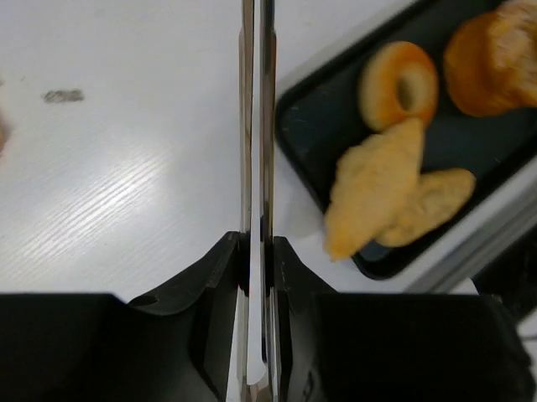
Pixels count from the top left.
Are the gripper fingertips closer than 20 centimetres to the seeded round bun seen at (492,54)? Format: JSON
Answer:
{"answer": false}
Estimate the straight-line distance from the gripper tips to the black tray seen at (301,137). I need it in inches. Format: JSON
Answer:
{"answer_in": 8.6}
